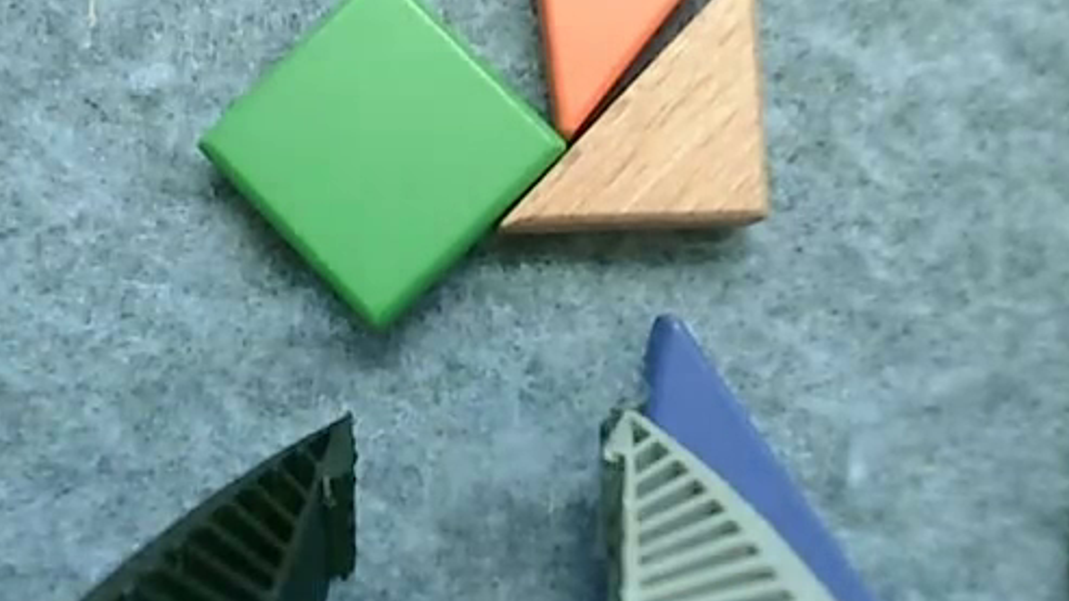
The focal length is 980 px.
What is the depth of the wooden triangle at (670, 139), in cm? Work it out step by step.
Actual size ≈ 2.4 cm
Edge pixels: (623, 94), (755, 220)
Size in pixels = √((755 − 623)² + (220 − 94)²) = 182 px
Distance = focal length × actual size ÷ size in pixels = 980 × 2.4 ÷ 182 = 12.9 cm
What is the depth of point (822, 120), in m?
0.14
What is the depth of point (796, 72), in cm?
13.6
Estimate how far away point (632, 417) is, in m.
0.12
